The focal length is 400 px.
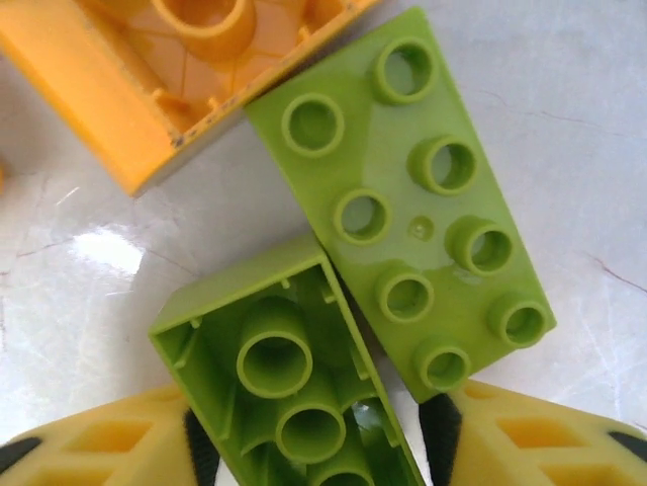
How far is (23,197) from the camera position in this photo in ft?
0.252

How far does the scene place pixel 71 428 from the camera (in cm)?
6.5

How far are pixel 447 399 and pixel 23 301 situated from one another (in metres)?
0.088

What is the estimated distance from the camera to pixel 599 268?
9.5 cm

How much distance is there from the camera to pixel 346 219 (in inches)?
2.64

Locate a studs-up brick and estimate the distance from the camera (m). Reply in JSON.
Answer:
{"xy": [414, 217], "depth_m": 0.067}

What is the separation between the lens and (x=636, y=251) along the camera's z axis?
0.095 meters

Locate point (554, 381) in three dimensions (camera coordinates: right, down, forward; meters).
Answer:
(0.061, 0.035, 0.102)

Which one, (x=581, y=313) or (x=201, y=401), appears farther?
(x=581, y=313)

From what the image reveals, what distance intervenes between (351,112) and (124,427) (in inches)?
2.58

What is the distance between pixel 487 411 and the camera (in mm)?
69

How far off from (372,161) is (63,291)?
0.069 m

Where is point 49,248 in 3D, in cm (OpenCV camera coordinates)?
(-5.5, 0.1, 8.0)

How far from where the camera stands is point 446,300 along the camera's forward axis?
0.071 meters

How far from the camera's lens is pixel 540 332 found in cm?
7.2

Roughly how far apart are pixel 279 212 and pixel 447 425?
2.09 inches

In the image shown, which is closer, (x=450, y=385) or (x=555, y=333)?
(x=450, y=385)

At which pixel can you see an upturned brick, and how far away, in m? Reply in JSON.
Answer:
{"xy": [288, 385], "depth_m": 0.067}
